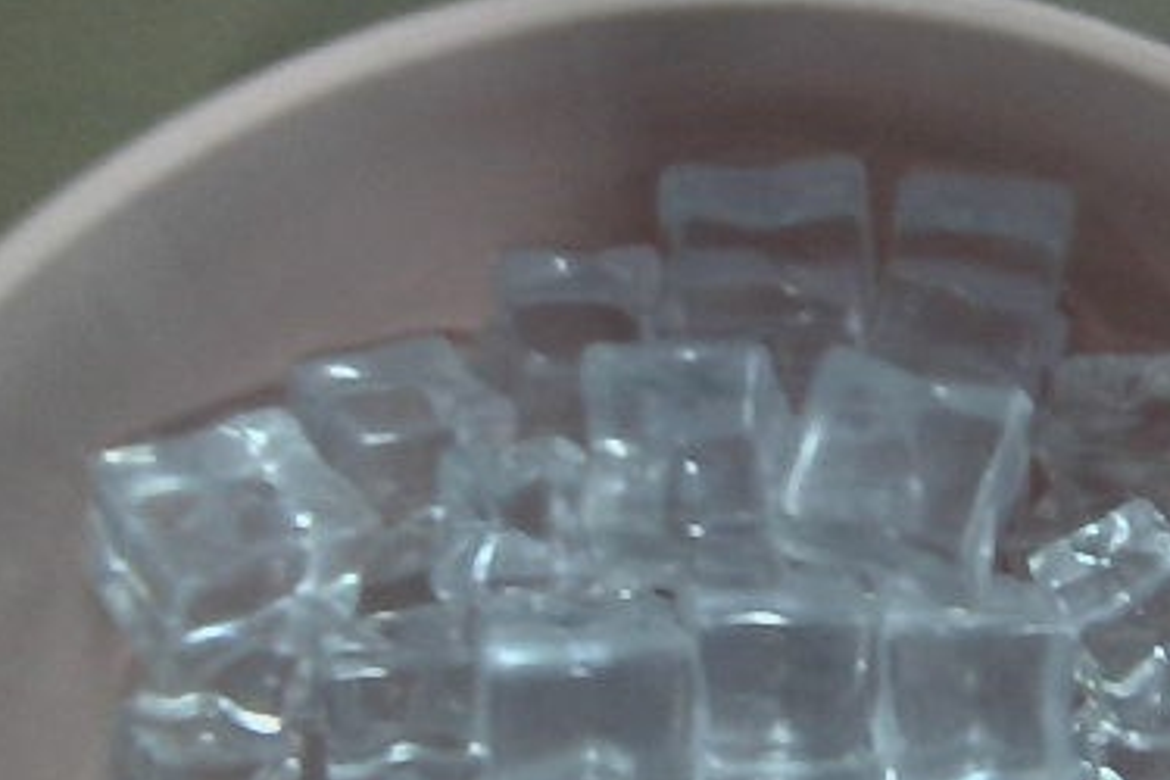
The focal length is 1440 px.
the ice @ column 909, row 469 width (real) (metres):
0.026
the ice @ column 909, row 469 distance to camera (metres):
0.163
